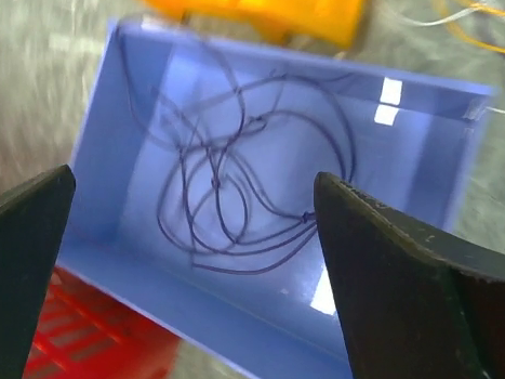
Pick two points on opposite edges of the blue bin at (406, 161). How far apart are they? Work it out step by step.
Physical span ≈ 16.6 cm
Opposite edges: (236, 368), (297, 52)
Apparent span = √((297 - 236)² + (368 - 52)²) = 322 px
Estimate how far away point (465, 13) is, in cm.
25.2
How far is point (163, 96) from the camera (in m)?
0.34
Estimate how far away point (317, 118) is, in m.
0.28
